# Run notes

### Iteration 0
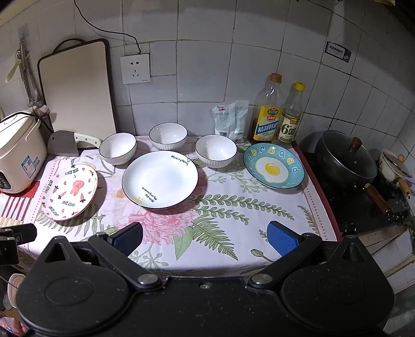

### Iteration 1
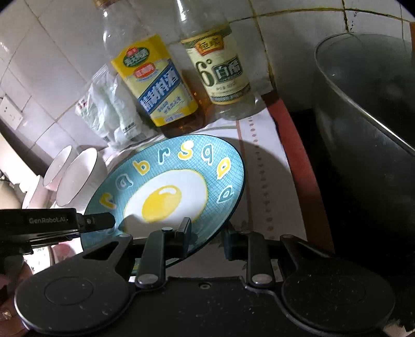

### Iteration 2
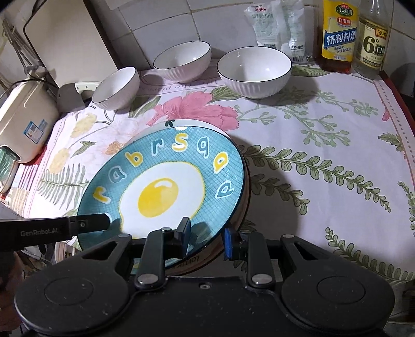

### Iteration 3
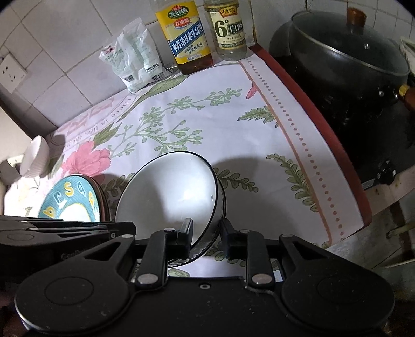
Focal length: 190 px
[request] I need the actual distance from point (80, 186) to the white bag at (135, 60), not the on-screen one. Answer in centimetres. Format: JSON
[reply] {"answer_cm": 26.9}
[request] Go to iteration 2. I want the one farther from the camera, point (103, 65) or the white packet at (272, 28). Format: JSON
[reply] {"answer": "point (103, 65)"}
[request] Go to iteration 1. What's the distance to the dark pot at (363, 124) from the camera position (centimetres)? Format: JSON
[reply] {"answer_cm": 8.7}
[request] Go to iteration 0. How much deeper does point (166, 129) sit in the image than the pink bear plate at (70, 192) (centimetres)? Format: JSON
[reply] {"answer_cm": 14.7}
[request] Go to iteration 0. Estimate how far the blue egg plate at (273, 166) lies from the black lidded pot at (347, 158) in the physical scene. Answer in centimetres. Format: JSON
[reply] {"answer_cm": 27.1}
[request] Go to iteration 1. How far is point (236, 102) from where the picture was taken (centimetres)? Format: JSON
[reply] {"answer_cm": 24.7}
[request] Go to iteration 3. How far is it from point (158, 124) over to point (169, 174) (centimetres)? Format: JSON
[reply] {"answer_cm": 17.0}
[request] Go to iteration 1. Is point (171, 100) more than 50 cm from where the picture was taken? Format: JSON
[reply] {"answer": false}
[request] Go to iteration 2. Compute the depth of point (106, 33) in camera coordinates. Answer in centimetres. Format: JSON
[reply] {"answer_cm": 32.7}
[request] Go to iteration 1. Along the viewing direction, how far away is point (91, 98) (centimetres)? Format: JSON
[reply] {"answer_cm": 27.4}
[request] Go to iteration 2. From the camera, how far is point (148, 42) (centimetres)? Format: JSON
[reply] {"answer_cm": 36.2}
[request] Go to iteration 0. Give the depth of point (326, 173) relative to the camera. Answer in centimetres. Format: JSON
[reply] {"answer_cm": 54.5}
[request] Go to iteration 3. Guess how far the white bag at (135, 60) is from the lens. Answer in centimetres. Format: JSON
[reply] {"answer_cm": 32.4}
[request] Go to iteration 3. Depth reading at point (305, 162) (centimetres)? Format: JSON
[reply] {"answer_cm": 23.6}
